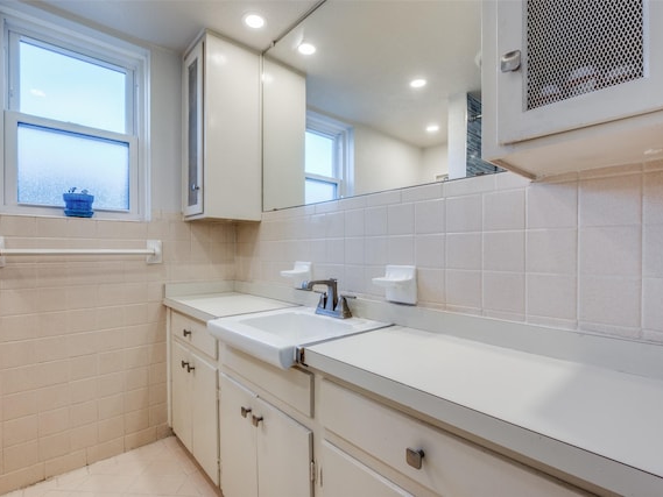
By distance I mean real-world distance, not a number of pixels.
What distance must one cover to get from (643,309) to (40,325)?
7.57 ft

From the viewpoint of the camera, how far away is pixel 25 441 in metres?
1.54

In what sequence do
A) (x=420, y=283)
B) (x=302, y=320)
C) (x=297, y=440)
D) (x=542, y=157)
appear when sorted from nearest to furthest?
(x=542, y=157)
(x=297, y=440)
(x=420, y=283)
(x=302, y=320)

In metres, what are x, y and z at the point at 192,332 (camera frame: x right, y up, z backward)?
(-0.69, -0.42, -1.61)

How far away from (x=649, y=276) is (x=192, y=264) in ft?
6.73

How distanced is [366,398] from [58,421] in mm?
1784

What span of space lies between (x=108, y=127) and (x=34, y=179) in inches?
18.7

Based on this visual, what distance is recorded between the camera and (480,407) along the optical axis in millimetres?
567

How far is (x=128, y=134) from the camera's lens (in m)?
1.94

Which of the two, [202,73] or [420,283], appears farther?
[202,73]

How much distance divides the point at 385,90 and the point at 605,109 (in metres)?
1.07

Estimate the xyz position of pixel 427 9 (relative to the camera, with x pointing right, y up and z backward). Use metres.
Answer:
(0.37, 0.92, -1.27)

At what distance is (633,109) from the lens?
545 millimetres

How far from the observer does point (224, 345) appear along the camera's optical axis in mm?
1309

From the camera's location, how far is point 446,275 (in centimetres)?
110

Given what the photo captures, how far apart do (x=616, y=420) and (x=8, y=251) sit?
2.10 meters

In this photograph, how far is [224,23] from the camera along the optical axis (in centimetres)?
173

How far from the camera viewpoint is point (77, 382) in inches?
66.5

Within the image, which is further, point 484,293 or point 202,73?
point 202,73

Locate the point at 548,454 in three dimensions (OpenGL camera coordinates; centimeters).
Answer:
(31, -30, -48)

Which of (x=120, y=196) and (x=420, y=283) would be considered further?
(x=120, y=196)

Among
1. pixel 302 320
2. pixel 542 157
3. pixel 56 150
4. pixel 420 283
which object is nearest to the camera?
pixel 542 157

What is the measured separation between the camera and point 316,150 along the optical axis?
178cm
